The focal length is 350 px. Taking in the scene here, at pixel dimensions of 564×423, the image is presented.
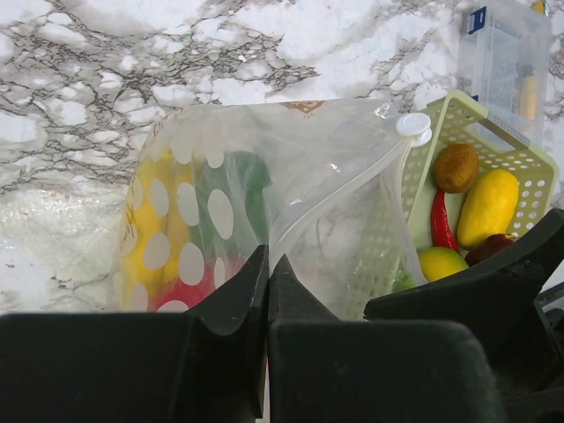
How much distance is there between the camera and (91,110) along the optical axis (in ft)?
1.009

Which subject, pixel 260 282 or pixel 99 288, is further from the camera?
pixel 99 288

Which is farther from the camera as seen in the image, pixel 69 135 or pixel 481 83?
pixel 481 83

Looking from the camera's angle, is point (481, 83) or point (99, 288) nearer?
point (99, 288)

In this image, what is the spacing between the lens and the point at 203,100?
346 mm

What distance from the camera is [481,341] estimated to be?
0.198 m

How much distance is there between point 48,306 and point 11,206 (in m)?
0.090

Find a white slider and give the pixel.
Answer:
[412, 127]

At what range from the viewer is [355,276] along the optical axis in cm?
40.0

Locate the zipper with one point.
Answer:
(340, 197)

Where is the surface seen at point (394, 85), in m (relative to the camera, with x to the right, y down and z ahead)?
(0.141, -0.166, 0.439)

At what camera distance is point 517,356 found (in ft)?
0.594

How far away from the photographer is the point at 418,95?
455mm

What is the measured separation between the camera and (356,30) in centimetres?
41.6

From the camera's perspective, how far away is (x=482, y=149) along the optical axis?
1.460ft

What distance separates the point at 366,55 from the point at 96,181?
0.336 metres

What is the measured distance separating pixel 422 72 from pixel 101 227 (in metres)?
0.430

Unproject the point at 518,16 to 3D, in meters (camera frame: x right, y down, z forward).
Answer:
(0.353, -0.301, 0.515)

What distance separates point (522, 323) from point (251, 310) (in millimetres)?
179
